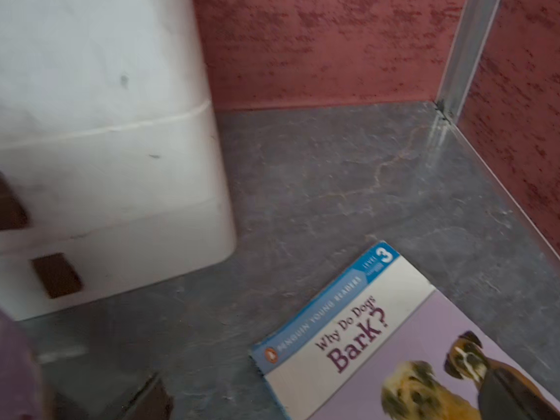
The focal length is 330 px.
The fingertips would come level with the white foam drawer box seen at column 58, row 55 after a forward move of 119mm.
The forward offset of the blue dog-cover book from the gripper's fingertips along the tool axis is 113mm.
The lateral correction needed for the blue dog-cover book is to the right.
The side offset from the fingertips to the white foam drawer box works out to 136mm to the left.
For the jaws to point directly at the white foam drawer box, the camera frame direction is up.
